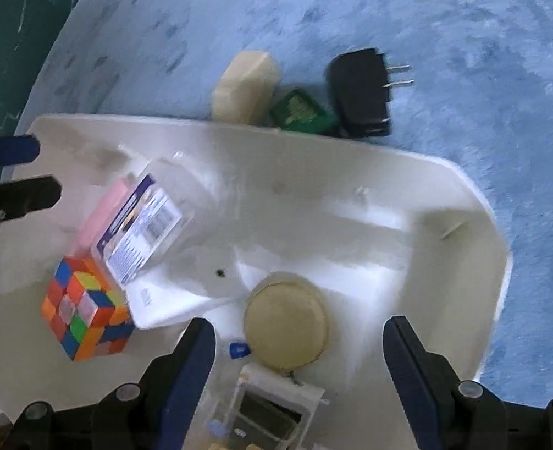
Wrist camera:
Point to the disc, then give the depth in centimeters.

287,323, 18.7 cm

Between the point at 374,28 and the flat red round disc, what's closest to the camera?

Not in this picture.

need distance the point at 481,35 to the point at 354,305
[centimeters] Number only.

21.6

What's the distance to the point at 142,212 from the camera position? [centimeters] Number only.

21.1

